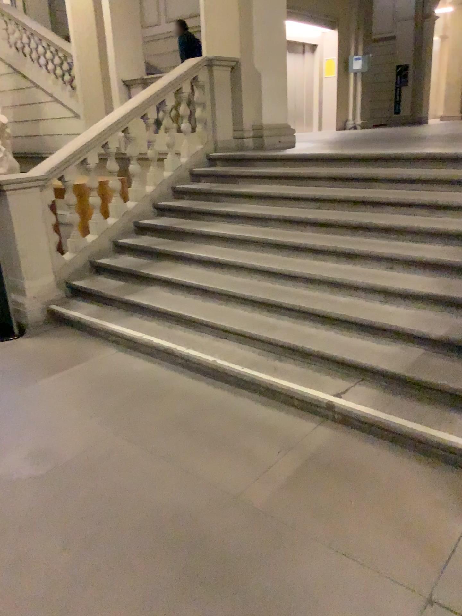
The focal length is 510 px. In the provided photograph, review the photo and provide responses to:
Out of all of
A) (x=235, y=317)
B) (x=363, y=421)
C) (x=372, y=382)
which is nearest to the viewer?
(x=363, y=421)

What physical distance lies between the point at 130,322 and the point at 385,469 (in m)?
2.36

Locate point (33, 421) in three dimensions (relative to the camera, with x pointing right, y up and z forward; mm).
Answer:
(-1185, -724, 3080)

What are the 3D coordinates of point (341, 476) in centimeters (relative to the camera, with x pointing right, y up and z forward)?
(54, -85, 247)

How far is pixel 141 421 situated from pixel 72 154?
2.97 metres

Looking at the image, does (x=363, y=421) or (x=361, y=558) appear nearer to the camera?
(x=361, y=558)

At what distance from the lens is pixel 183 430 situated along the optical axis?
291cm

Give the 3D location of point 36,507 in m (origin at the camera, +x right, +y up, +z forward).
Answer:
(-0.90, -0.96, 2.36)

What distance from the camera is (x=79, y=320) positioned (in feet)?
14.5

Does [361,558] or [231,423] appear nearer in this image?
[361,558]

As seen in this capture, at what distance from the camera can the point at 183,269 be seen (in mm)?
4418

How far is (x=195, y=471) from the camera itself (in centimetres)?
256

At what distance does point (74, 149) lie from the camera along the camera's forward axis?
4875mm

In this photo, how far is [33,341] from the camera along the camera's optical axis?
431 centimetres

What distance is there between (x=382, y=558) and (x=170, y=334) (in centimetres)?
228

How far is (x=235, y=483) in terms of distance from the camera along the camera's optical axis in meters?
2.45

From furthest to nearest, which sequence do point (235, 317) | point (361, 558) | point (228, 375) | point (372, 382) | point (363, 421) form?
point (235, 317) → point (228, 375) → point (372, 382) → point (363, 421) → point (361, 558)

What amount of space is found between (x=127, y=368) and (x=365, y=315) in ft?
5.65

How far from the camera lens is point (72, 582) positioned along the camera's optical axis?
6.44 feet

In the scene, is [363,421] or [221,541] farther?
[363,421]

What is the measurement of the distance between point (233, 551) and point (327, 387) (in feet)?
4.15

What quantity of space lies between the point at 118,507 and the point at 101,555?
0.90 ft

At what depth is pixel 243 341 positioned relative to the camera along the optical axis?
3.75 m
